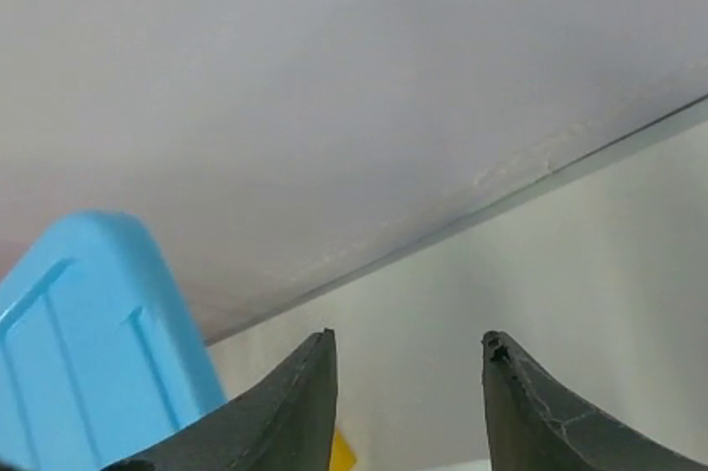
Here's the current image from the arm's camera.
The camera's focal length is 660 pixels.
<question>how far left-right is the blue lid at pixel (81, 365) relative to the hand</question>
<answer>Left by 146 millimetres.</answer>
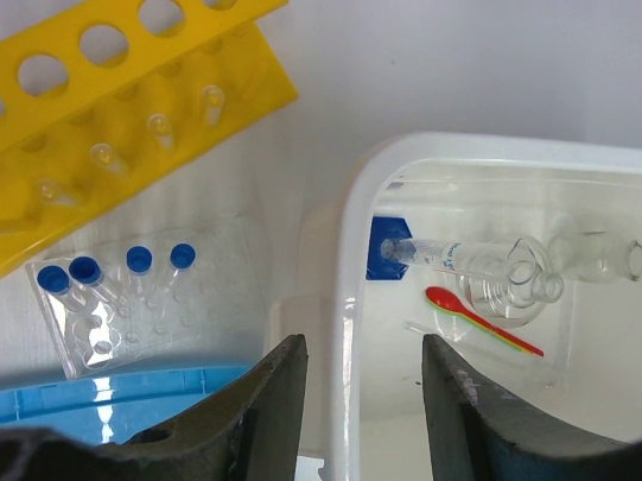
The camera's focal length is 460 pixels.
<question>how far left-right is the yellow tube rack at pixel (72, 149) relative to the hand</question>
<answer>Left by 182 millimetres.</answer>
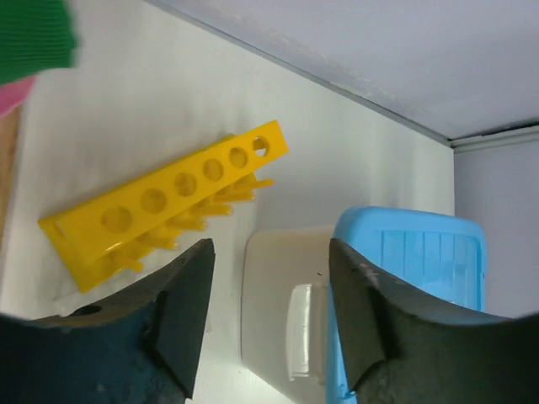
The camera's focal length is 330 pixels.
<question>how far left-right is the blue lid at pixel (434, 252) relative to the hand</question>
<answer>Right by 189 millimetres.</answer>
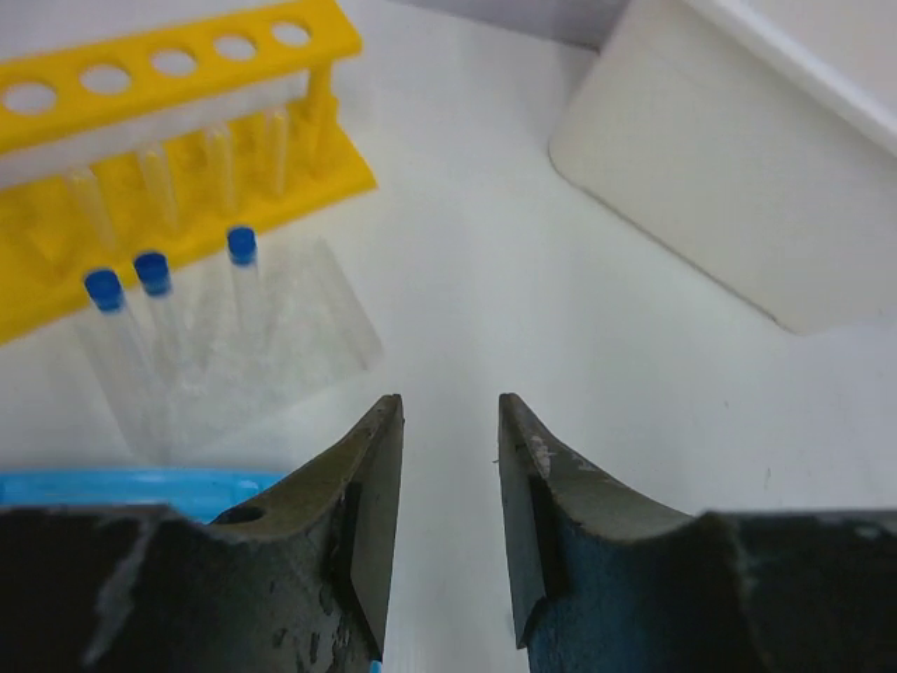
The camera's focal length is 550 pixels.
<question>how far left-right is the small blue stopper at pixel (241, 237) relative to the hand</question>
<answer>Left by 96 millimetres.</answer>
